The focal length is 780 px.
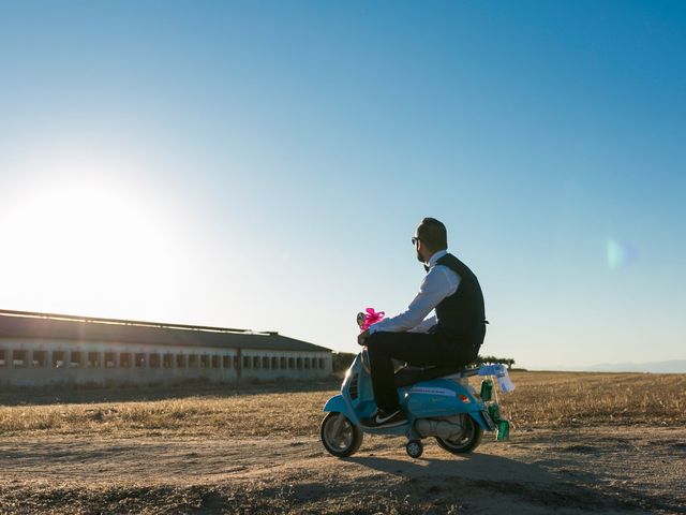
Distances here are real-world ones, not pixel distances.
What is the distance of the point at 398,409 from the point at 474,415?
71 centimetres

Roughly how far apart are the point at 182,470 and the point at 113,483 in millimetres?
868

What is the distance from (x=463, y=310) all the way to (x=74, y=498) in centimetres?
370

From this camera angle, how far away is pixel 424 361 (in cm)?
714

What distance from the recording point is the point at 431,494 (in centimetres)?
576

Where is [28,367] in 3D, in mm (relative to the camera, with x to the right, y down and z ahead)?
(-19804, 6916, 48938)

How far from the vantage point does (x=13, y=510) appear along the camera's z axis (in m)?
6.21

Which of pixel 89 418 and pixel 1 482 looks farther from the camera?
pixel 89 418

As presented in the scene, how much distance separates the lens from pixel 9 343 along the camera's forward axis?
4850cm

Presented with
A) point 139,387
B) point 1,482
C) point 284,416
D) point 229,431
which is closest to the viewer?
point 1,482

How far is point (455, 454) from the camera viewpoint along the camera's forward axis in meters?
7.27

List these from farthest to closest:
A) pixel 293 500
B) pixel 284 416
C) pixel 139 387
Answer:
pixel 139 387 → pixel 284 416 → pixel 293 500

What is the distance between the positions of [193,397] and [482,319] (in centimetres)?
2680

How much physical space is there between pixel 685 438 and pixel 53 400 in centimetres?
3013

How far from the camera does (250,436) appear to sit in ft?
40.5

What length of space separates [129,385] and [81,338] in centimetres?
490

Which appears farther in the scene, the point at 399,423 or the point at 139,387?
the point at 139,387

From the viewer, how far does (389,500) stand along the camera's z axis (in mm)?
5711

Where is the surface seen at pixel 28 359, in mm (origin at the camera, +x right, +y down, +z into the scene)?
(-19981, 6502, 49375)

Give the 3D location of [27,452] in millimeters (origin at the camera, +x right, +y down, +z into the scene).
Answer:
(-3959, 2440, 9750)

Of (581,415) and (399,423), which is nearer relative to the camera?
(399,423)

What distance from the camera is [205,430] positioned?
540 inches

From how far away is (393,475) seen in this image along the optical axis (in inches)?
245
